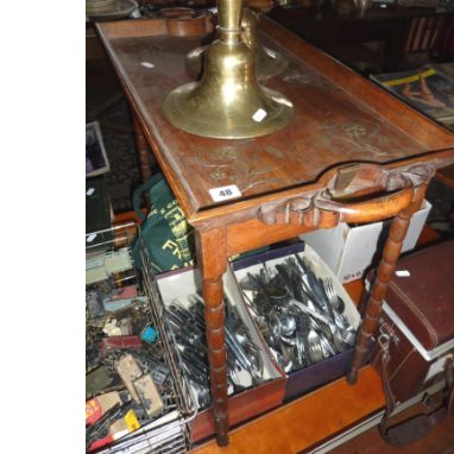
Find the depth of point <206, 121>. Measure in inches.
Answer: I'd estimate 43.5in.
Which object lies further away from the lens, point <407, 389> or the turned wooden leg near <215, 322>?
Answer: Probably point <407, 389>.
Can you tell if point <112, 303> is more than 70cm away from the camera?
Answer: Yes
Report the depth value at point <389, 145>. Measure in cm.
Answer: 113.9cm or so.
